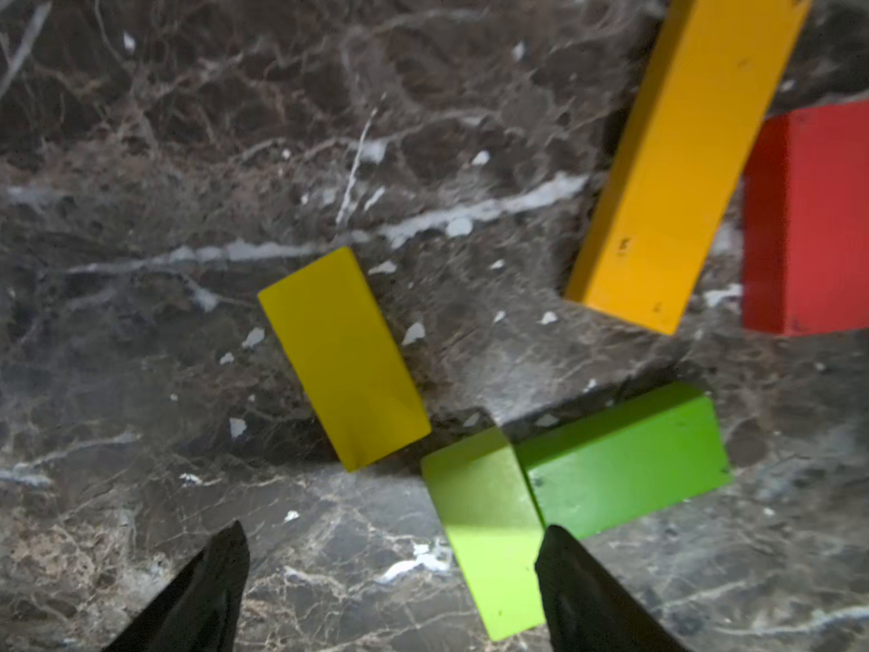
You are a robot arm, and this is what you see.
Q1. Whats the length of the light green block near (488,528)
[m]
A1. 0.063 metres

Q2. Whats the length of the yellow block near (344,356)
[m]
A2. 0.060 metres

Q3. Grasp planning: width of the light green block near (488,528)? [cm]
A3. 2.9 centimetres

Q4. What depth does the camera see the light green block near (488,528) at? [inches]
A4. 4.8 inches

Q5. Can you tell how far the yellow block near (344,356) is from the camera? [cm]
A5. 11.5 centimetres

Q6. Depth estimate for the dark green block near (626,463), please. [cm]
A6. 11.8 centimetres

